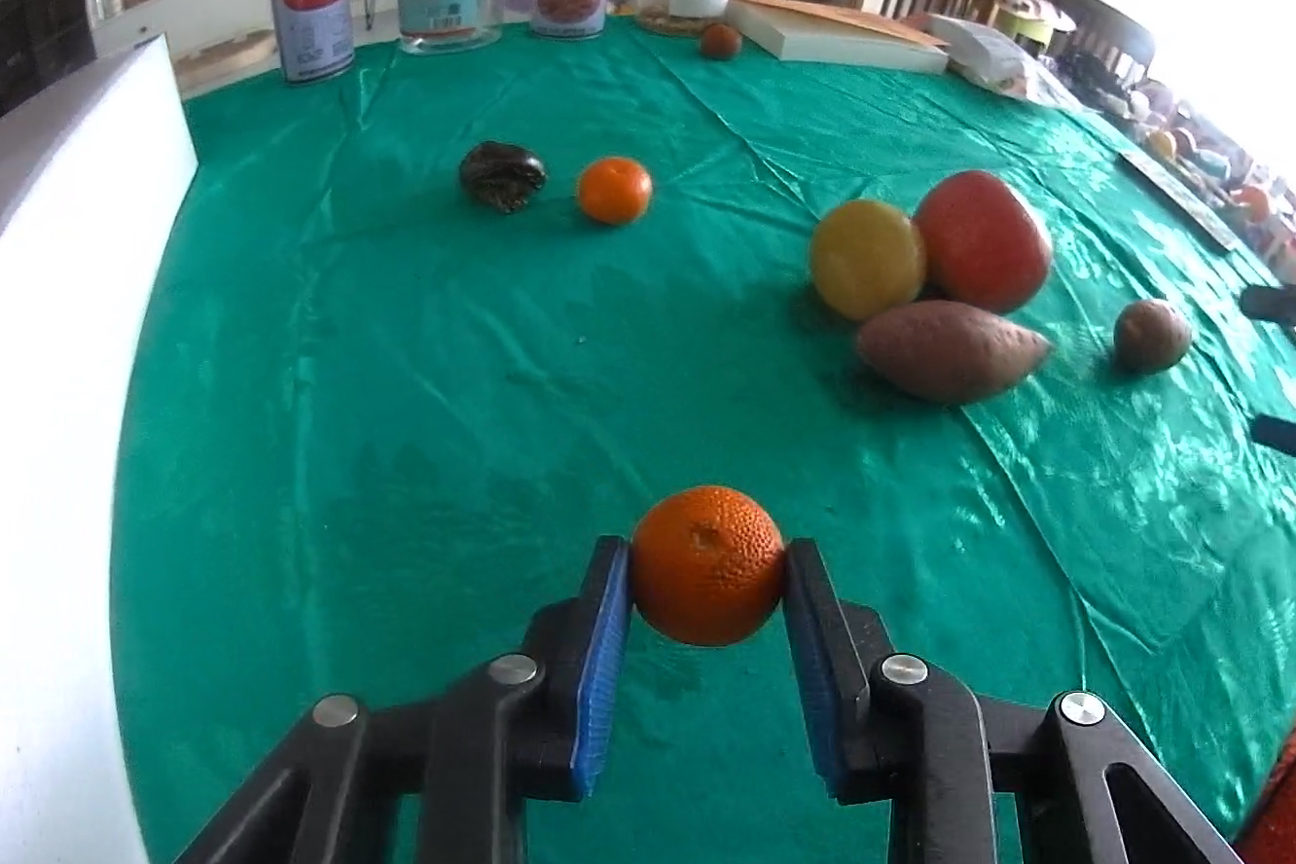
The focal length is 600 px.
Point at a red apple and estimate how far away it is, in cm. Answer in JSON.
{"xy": [984, 241], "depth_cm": 22.2}
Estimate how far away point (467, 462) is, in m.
0.177
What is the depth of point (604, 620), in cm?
8.8
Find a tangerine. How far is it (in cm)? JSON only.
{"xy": [708, 565], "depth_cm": 10.8}
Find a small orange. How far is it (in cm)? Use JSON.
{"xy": [614, 191], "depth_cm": 24.9}
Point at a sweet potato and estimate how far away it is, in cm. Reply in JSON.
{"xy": [950, 351], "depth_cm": 19.9}
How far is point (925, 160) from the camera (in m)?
0.369
